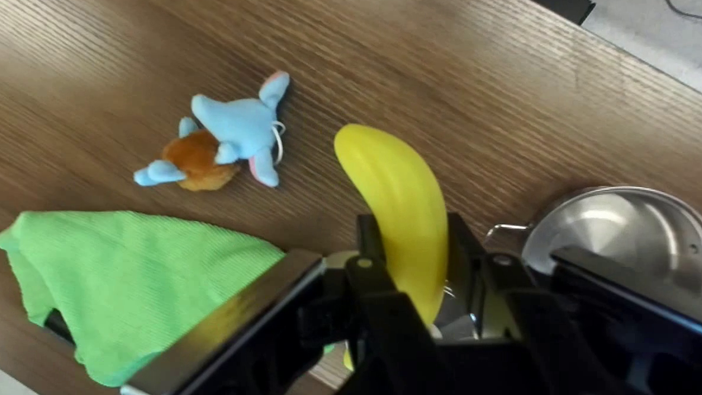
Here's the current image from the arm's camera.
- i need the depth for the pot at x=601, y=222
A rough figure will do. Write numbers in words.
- two hundred seventy millimetres
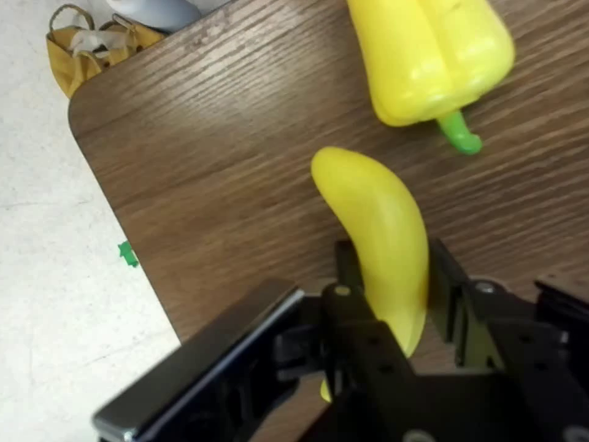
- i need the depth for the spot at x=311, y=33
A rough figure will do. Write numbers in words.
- one hundred eighty-four millimetres
